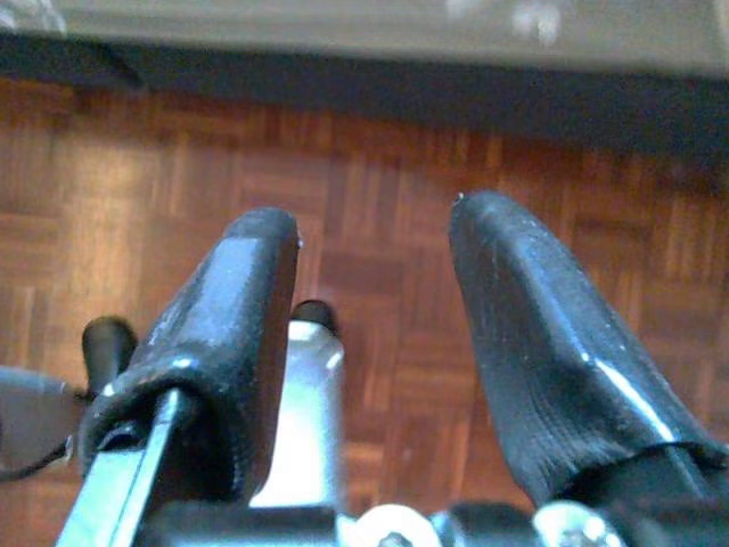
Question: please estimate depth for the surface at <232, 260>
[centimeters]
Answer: It's about 6.9 cm away.

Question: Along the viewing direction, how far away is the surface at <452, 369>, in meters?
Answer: The camera is 0.692 m from the surface at <452, 369>.

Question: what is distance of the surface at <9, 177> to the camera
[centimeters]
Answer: 65.5 cm, roughly.

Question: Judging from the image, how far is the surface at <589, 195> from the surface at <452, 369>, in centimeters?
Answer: Looks like 34.0 cm.

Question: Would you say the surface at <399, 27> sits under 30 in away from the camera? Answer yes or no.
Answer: yes

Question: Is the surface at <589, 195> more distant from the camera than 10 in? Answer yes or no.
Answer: yes

